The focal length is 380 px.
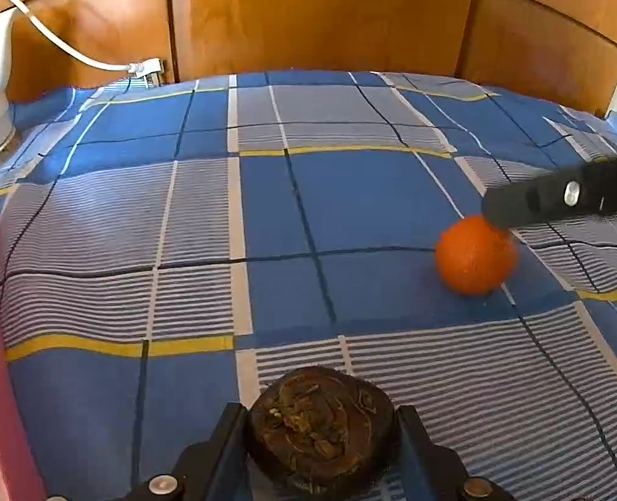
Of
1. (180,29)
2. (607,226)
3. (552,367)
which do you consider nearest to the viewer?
(552,367)

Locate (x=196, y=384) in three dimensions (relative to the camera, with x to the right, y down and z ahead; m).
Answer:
(-0.042, 0.048, 0.128)

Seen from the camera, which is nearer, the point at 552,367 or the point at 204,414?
the point at 204,414

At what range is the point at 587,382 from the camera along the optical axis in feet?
0.438

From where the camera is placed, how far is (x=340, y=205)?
220 mm

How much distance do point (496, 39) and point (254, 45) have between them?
1.149 ft

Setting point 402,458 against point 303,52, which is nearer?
point 402,458

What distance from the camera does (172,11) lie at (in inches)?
14.67

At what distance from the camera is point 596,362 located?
14.2cm

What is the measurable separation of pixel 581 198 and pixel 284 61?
1.418 ft

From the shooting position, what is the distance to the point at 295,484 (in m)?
0.089

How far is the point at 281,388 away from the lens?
10.5 centimetres

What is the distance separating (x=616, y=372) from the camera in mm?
137

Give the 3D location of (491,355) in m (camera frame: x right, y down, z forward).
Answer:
(0.080, 0.043, 0.145)

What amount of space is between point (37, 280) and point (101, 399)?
0.285 feet

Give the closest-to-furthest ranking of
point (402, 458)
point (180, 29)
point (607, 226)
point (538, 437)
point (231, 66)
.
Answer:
point (402, 458)
point (538, 437)
point (607, 226)
point (180, 29)
point (231, 66)

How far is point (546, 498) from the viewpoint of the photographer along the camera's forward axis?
95 mm

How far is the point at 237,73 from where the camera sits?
445 millimetres

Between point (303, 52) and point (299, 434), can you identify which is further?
point (303, 52)

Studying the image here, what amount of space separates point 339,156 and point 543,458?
22.5 cm

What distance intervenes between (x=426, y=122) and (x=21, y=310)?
0.345 m

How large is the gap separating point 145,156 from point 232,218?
0.108 metres

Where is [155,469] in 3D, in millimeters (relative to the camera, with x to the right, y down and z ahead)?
(-51, 69, 99)
